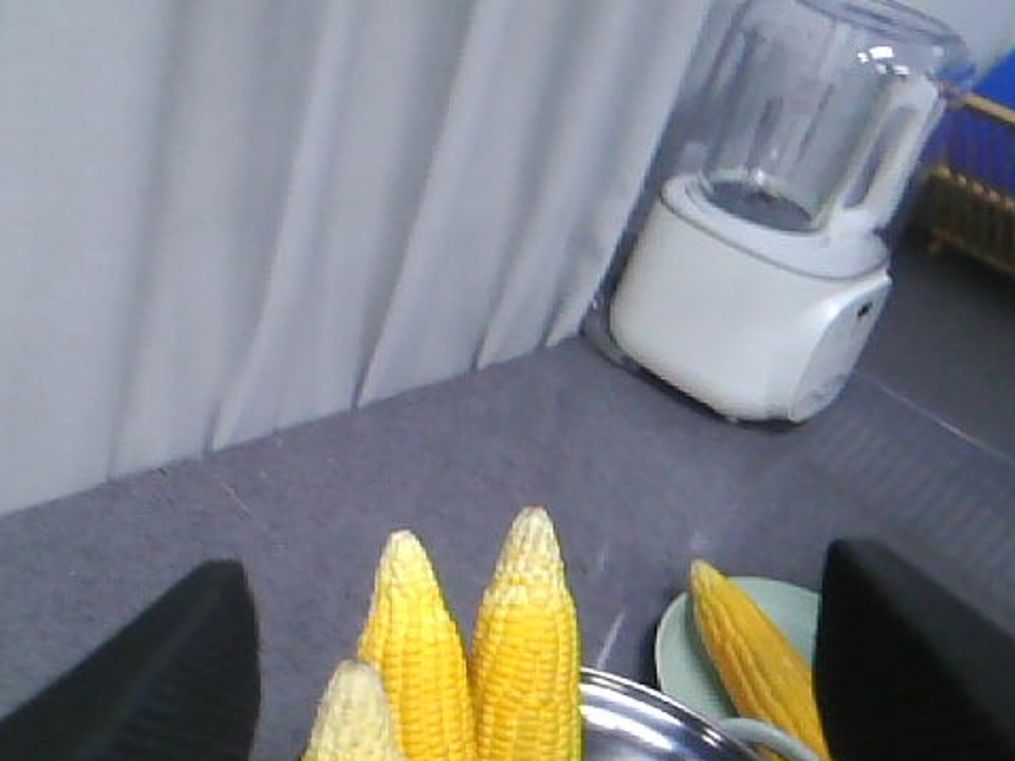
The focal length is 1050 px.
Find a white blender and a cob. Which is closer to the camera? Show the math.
White blender: at (751, 295), depth ~ 89.3 cm
Cob: at (524, 656), depth ~ 40.4 cm
Compare the depths: 40.4 < 89.3
Closer to the camera: cob
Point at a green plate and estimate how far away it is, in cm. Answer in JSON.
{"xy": [689, 681], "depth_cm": 65.3}
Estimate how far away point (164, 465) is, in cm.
71.4
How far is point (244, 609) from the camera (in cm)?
11.4
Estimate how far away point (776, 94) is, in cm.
89.1
